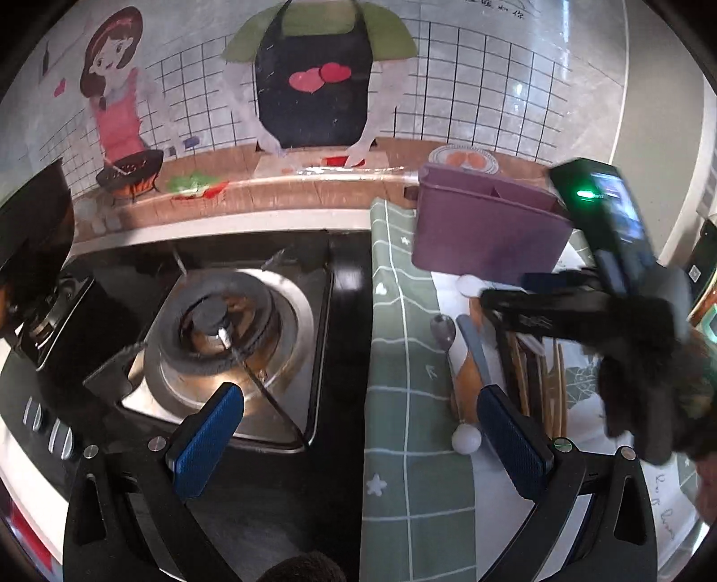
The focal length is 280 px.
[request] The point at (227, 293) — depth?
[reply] 9 inches
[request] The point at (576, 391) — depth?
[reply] 8 inches
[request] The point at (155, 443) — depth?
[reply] 2 inches
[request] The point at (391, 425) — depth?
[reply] 7 inches
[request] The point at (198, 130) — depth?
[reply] 13 inches
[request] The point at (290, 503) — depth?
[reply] 6 inches
